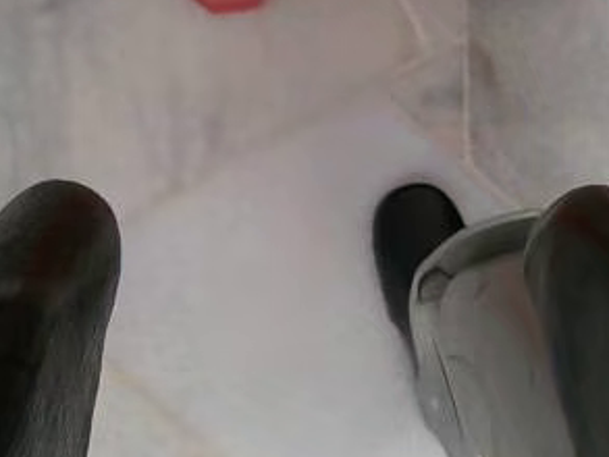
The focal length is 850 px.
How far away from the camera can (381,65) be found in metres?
0.626

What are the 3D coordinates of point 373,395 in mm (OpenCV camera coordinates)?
(50, 126, 634)

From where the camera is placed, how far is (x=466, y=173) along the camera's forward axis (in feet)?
2.072

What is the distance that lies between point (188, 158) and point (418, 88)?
180 millimetres

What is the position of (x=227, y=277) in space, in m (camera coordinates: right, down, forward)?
(-0.059, 0.037, 0.630)

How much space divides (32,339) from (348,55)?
0.575 m

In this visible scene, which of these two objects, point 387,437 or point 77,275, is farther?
point 387,437

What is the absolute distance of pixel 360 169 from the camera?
24.74 inches

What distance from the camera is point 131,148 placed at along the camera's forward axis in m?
0.624

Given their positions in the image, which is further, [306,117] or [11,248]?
[306,117]

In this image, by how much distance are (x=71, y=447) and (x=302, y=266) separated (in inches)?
21.49

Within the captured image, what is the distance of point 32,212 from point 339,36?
0.553 metres

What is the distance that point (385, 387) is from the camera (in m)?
0.634

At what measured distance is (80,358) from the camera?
8.3 centimetres

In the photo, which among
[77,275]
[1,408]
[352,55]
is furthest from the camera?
[352,55]

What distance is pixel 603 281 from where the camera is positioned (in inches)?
3.46

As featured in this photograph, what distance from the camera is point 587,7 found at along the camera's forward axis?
630 mm

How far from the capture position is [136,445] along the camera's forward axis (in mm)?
636

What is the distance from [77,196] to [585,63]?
1.954 ft

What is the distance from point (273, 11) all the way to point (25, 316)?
1.888 feet

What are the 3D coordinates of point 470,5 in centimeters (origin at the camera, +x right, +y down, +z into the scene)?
(12.3, -16.7, 62.6)

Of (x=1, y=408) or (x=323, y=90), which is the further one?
(x=323, y=90)

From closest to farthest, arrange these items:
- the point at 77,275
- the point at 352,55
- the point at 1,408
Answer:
1. the point at 1,408
2. the point at 77,275
3. the point at 352,55
